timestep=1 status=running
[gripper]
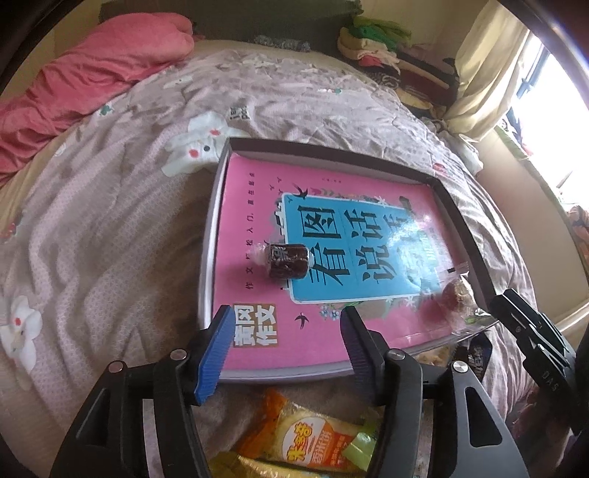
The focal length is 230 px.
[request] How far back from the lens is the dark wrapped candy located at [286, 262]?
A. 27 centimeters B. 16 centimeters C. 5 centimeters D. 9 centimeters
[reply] B
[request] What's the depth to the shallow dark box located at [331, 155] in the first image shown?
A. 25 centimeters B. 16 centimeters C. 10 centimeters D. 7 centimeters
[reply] A
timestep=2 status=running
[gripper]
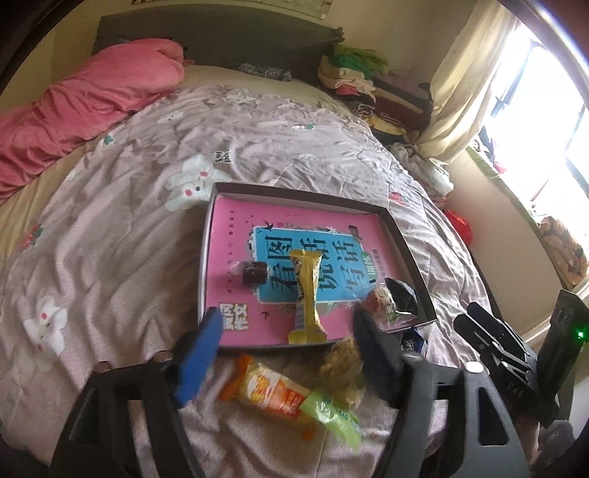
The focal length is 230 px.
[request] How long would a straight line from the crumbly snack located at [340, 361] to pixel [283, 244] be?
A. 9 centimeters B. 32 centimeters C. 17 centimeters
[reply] C
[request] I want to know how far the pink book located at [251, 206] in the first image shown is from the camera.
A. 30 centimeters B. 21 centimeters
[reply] B
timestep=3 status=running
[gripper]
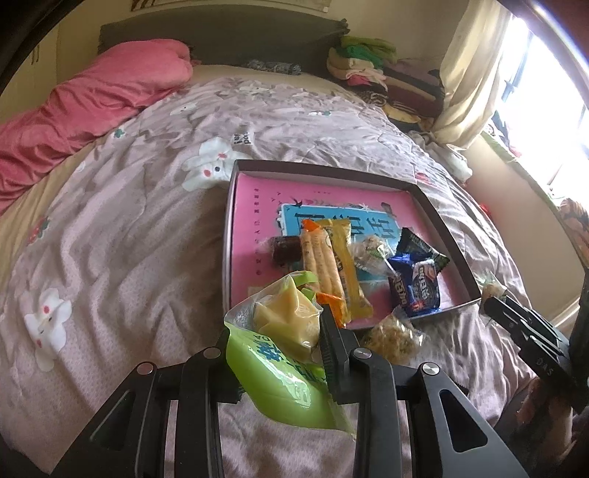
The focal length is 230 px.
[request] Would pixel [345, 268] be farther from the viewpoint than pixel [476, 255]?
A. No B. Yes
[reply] A
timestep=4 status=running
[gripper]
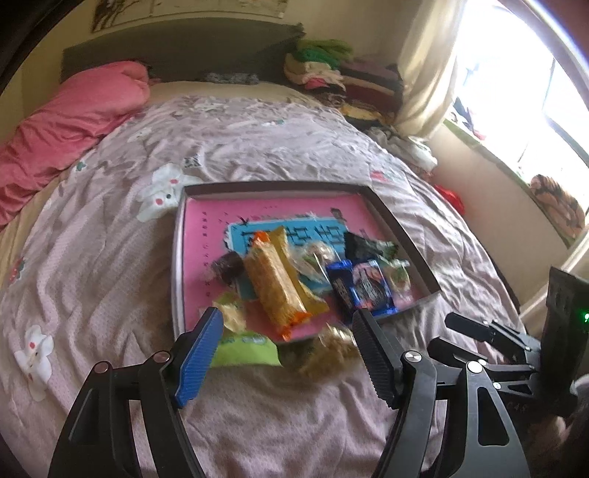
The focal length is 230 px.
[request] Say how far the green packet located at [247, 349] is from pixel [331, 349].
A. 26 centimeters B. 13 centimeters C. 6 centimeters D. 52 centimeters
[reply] C
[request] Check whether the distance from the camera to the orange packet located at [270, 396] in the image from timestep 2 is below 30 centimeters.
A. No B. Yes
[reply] B
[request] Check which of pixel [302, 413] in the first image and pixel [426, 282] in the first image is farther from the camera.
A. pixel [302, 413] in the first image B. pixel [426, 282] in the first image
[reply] B
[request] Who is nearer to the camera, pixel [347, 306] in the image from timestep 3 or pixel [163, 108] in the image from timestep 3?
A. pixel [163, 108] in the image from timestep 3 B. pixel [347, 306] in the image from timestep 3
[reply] B
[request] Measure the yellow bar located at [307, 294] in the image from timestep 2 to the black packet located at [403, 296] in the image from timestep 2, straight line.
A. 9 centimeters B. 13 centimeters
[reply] B
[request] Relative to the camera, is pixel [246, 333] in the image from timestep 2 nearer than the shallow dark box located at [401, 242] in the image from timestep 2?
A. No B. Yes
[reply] B
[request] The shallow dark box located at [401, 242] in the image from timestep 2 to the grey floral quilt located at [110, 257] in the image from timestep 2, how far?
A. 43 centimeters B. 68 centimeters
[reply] A
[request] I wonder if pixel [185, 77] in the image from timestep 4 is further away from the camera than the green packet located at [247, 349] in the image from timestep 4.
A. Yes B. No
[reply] A
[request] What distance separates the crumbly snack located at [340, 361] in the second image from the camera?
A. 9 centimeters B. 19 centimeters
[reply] B
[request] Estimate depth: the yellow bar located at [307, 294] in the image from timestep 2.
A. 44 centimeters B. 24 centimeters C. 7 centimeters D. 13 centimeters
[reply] B
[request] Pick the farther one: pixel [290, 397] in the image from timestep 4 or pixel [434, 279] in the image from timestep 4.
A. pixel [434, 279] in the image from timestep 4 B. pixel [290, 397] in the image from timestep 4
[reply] A
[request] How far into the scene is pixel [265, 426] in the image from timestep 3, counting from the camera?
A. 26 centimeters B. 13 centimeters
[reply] B
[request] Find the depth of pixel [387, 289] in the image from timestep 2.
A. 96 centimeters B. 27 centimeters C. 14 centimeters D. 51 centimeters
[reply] B
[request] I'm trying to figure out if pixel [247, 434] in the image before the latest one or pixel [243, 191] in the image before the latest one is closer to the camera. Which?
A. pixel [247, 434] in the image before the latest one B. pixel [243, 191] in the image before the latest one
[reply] A
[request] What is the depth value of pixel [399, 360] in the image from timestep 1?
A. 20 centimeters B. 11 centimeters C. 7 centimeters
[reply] C
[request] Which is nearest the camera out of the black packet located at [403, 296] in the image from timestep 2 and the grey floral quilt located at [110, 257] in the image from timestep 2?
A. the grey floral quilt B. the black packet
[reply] A
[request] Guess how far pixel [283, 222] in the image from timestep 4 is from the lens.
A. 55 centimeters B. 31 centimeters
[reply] B
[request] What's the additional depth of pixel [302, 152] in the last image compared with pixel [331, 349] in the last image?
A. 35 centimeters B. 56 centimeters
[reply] A
